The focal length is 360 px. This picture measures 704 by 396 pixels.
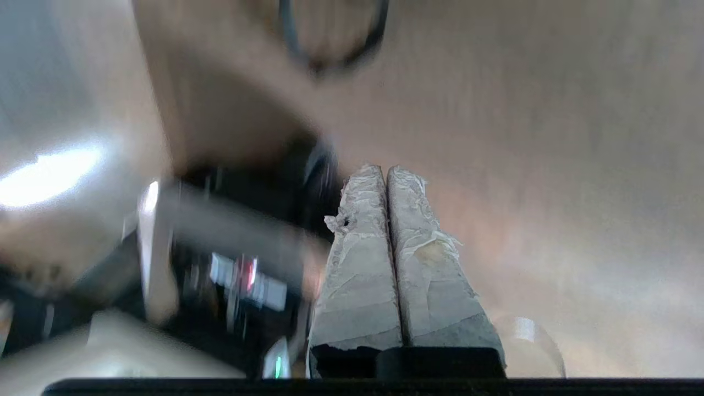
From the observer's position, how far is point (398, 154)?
22.90 inches

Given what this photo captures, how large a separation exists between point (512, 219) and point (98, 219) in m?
1.22

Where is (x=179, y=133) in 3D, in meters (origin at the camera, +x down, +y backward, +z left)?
(-0.144, -0.770, 0.377)

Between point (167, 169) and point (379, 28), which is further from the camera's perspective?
point (167, 169)

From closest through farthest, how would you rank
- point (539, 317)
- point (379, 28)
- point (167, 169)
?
1. point (379, 28)
2. point (539, 317)
3. point (167, 169)

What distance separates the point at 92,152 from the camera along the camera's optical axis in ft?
3.11

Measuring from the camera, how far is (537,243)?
564 millimetres

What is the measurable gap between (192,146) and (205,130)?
6.8 cm

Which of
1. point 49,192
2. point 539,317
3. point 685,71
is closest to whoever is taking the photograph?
point 685,71

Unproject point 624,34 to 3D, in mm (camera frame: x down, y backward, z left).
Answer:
(-182, -390, -298)

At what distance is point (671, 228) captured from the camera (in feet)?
1.55

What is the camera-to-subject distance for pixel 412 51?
49.1 centimetres

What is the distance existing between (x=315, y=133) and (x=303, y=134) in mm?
28

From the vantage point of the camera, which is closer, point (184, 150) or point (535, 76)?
point (535, 76)

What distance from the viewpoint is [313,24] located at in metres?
0.53

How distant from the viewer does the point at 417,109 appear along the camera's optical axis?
0.53m

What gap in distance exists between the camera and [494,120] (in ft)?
1.62

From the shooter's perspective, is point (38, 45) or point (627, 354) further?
point (38, 45)

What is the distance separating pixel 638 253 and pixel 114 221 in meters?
1.27

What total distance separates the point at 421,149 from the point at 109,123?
2.462 ft

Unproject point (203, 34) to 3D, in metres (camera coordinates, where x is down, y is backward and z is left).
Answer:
(-0.286, -0.613, 0.259)

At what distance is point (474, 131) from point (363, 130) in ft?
0.57

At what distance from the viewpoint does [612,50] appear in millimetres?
401
